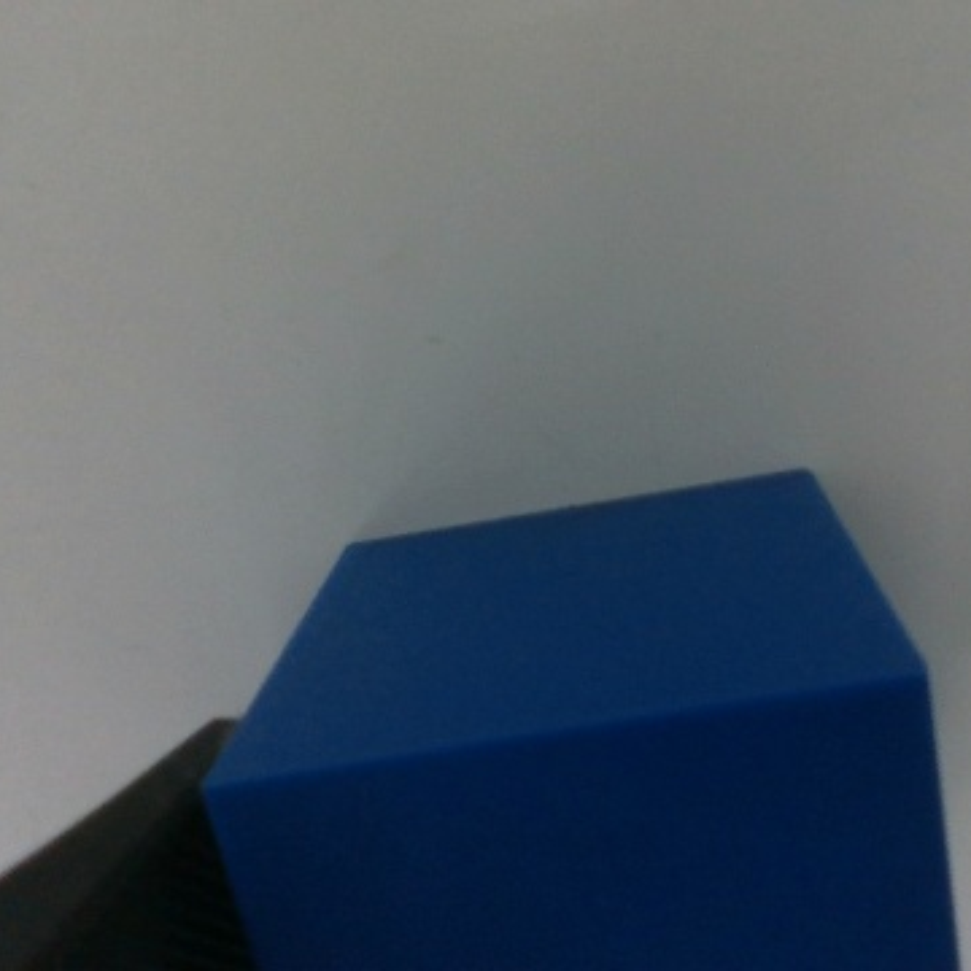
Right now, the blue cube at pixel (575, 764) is 1.2 in from the gripper tips.
